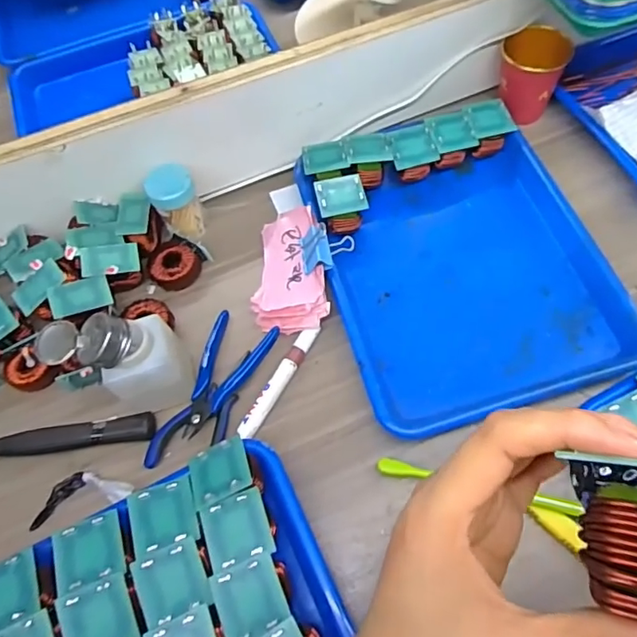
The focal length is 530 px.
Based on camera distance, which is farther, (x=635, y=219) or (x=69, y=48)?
(x=69, y=48)

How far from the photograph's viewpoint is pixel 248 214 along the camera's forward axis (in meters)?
0.581

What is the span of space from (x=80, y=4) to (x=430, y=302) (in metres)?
0.710

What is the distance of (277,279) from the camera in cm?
52.3

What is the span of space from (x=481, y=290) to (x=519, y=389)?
0.369 ft

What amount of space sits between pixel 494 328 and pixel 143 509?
1.095 feet

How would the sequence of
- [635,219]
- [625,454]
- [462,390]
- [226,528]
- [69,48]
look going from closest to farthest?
[625,454]
[226,528]
[462,390]
[635,219]
[69,48]

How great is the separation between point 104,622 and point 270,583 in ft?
0.377

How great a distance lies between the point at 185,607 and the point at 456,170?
479 millimetres

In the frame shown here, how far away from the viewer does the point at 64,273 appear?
0.495 metres

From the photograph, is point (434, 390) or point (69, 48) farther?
point (69, 48)

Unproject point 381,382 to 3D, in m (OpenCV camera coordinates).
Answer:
(0.056, 0.056, 0.467)

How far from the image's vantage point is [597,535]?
0.151 metres

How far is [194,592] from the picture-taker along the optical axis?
1.255ft

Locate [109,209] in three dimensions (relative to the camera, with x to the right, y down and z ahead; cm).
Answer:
(-21.0, -11.0, 53.4)

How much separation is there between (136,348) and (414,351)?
0.240 meters

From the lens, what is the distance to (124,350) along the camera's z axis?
0.407 m

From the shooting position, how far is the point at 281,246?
1.756 feet

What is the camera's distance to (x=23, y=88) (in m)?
0.677

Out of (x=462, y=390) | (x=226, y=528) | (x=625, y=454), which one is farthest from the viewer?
(x=462, y=390)

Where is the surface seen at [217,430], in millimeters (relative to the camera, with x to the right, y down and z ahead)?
(-87, 96, 466)

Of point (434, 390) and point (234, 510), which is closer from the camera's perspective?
point (234, 510)

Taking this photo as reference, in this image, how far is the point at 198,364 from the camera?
0.496 meters
